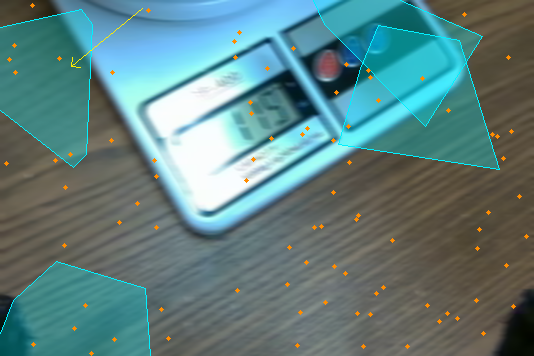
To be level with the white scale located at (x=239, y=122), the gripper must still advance 0.13 m.
